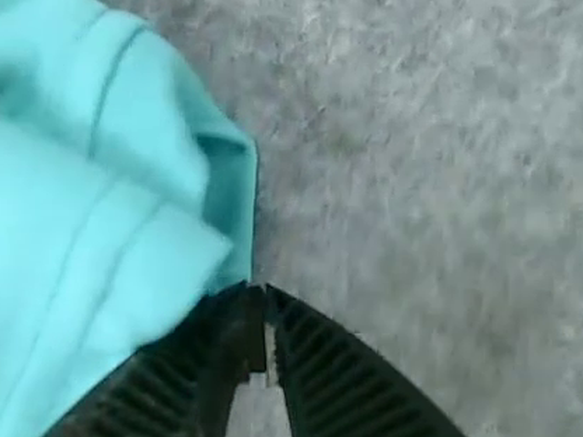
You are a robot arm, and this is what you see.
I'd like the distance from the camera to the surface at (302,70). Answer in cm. 12.5 centimeters from the camera.
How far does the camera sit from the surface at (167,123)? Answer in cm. Somewhere near 11.0 centimeters.
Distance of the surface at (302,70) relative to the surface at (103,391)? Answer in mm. approx 69 millimeters
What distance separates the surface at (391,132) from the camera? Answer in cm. The camera is 13.1 centimeters from the surface at (391,132).
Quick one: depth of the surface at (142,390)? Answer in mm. The surface at (142,390) sits about 99 millimeters away.
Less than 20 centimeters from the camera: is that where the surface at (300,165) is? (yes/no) yes
